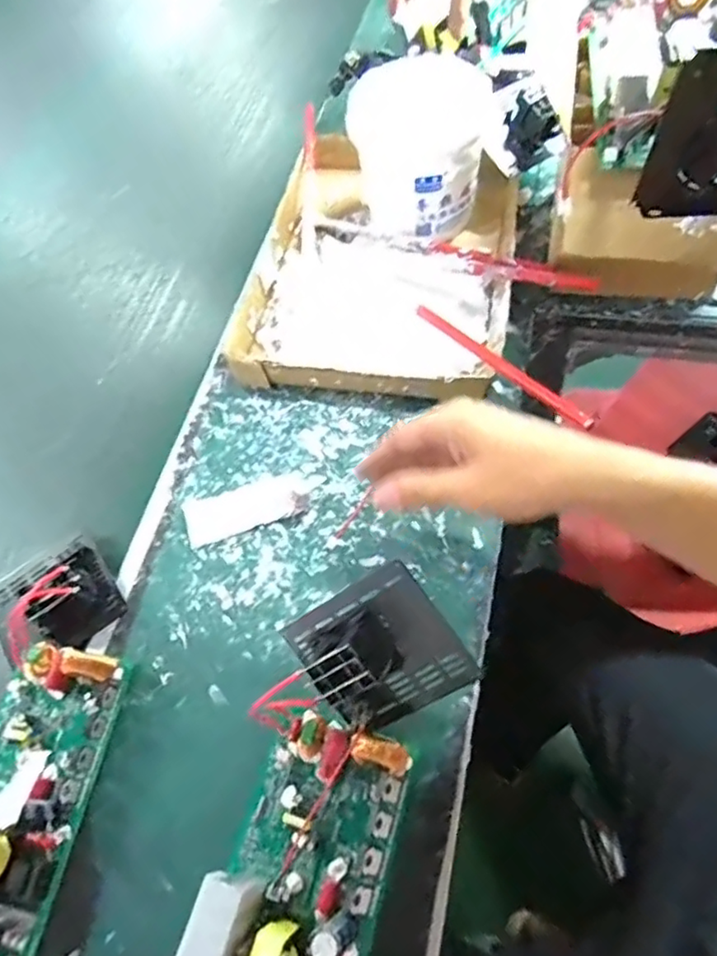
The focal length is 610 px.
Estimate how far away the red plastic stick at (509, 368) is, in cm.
48.6
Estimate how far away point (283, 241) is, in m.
0.570
